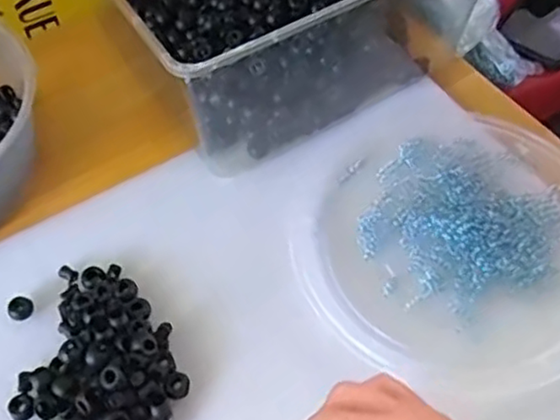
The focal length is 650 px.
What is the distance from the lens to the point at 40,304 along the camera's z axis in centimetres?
49.2

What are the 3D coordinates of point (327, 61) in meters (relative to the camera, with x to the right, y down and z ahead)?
(0.043, -0.135, 0.589)

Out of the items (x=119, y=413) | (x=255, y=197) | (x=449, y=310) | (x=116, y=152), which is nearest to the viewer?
(x=119, y=413)

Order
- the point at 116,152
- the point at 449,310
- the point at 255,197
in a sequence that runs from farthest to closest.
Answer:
the point at 116,152
the point at 255,197
the point at 449,310

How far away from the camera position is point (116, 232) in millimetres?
531

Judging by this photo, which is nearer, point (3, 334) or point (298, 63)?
point (3, 334)

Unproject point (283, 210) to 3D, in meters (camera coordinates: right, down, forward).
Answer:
(0.003, 0.000, 0.525)

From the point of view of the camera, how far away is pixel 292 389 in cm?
44.6

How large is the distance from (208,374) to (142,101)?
0.977 feet

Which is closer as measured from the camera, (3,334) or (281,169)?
(3,334)

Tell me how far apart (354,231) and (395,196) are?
4.6 centimetres

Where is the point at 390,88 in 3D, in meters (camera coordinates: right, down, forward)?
(0.100, -0.111, 0.591)

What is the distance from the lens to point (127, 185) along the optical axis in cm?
56.7

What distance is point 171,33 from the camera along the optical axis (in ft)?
2.036

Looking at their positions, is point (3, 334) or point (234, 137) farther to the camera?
point (234, 137)

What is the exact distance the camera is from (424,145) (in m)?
0.555

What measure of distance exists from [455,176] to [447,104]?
0.085 meters

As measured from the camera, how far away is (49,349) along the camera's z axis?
1.534ft

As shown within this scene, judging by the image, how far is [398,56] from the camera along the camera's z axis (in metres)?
0.606

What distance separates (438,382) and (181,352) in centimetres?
18.1

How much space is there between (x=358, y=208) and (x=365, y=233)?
0.93 inches

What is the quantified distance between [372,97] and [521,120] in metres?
0.138

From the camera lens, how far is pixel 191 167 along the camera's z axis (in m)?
0.561
